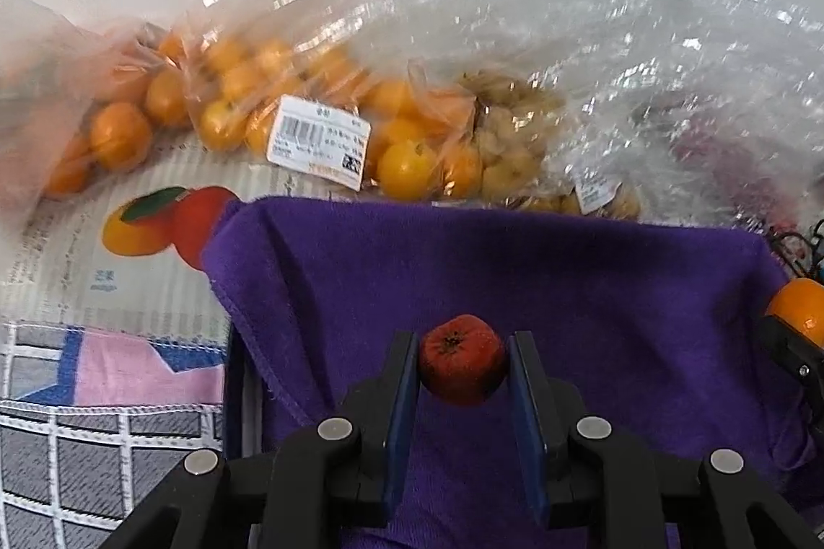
Does the purple cloth @ (643, 315) have to move farther from or closer to the camera to get to the large orange @ (807, 305)?
1: farther 2: closer
2
Estimate the width of the small dark-red fruit @ (462, 354): is it above 2.2in?
1: Yes 2: No
2
To get to the purple cloth @ (643, 315) in this view, which way must the large orange @ (807, 305) slide, left or right?
1: right 2: left
2
